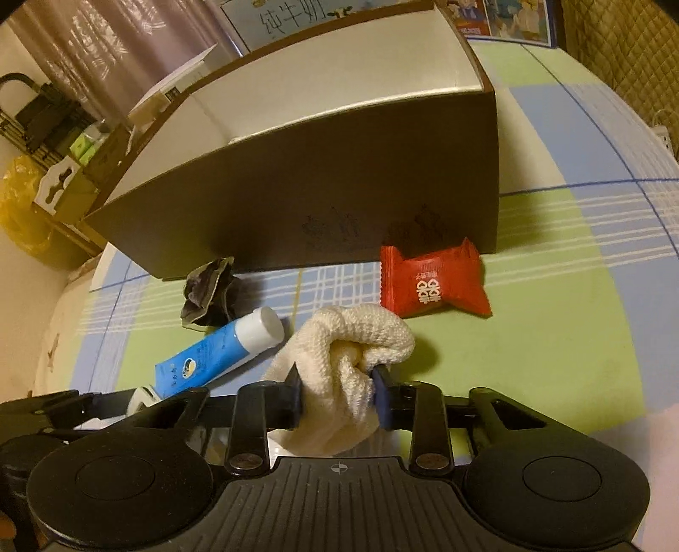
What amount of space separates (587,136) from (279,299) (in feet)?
1.058

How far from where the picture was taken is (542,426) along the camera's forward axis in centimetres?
6.4

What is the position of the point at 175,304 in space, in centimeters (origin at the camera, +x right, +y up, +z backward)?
(-16.5, -1.1, -29.3)

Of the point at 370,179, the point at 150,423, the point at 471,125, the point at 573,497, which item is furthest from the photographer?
the point at 370,179

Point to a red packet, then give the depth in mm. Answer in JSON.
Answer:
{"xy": [431, 283], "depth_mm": 175}

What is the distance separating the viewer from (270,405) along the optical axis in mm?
94

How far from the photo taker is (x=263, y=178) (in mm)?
166

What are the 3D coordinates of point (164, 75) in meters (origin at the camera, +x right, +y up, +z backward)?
(-0.877, 1.097, -1.133)

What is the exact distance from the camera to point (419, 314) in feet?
0.633

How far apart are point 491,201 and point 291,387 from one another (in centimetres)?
13.6

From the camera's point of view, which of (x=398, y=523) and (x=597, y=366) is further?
(x=597, y=366)

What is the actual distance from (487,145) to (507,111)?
0.681 ft

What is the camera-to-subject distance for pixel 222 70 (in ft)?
1.033

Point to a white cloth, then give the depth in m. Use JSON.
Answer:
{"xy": [348, 365], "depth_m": 0.128}

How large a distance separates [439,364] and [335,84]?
0.336 m

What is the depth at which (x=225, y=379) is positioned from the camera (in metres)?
0.224

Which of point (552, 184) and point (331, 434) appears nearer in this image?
point (331, 434)

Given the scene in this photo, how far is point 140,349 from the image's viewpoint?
0.284 metres

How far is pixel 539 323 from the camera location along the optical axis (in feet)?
0.522
